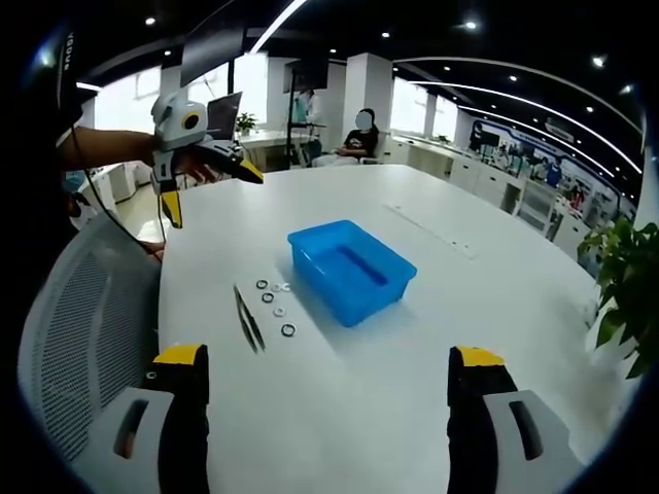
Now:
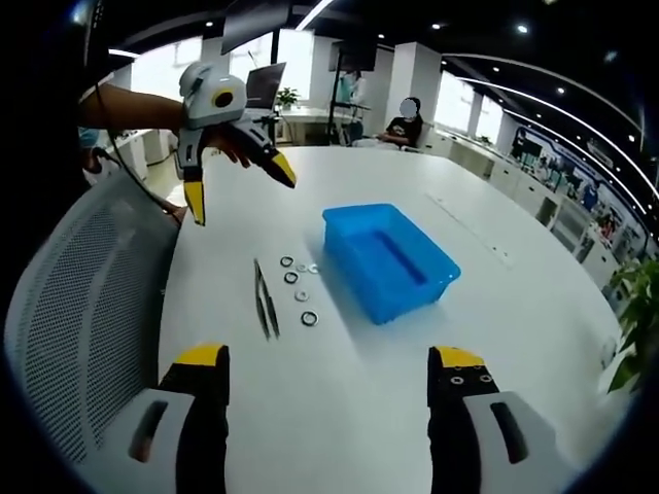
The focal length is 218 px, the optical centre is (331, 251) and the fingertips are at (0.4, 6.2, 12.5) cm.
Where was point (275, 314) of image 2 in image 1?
[258, 330]
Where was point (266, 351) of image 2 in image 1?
[253, 363]
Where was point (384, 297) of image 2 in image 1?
[351, 303]
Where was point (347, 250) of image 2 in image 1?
[313, 267]
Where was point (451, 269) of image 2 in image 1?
[408, 269]
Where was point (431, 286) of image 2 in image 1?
[392, 287]
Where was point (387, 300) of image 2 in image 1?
[354, 305]
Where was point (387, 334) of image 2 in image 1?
[358, 335]
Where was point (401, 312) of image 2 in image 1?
[368, 313]
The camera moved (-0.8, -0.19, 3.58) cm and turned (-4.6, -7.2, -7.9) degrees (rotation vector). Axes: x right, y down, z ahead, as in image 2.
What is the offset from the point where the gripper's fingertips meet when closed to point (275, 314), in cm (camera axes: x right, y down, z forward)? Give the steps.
In image 1: (258, 330)
Lens distortion: too large to triangulate
Depth ≈ 22.4 cm
Right of the camera ≈ -6.1 cm
Down from the camera ≈ 6.8 cm
Offset = (right, down, depth) − fingertips = (-6.1, 6.8, 22.4) − (0.4, 6.2, 12.5) = (-6.5, 0.6, 9.9) cm
Between the fingers? no
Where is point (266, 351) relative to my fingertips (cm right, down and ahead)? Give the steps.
In image 1: (253, 363)
Lens distortion: too large to triangulate
Depth ≈ 18.9 cm
Right of the camera ≈ -6.3 cm
Down from the camera ≈ 9.7 cm
Offset = (right, down, depth) − fingertips = (-6.3, 9.7, 18.9) − (0.4, 6.2, 12.5) = (-6.7, 3.5, 6.4) cm
Between the fingers? no
